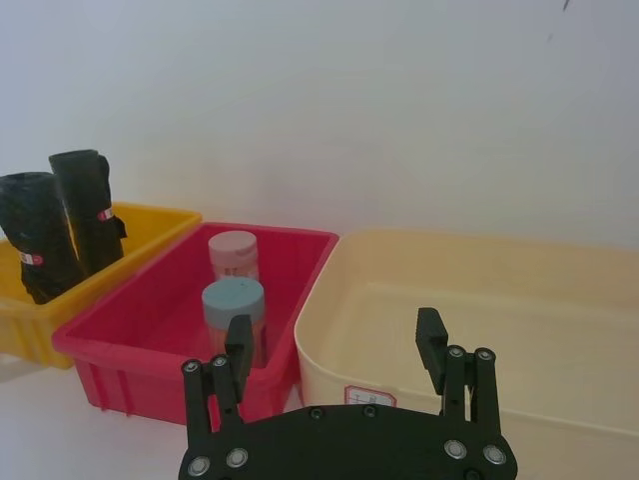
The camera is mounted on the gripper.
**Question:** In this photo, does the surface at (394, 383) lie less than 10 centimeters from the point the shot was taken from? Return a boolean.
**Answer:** False

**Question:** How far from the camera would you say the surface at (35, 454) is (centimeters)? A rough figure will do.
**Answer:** Close to 28 centimeters.

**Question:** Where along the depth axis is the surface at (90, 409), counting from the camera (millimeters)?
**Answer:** Close to 311 millimeters.

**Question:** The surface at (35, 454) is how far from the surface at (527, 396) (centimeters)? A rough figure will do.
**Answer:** About 38 centimeters apart.

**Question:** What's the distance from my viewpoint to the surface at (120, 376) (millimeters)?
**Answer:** I'd say 281 millimeters.

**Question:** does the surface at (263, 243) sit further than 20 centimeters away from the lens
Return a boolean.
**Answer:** True

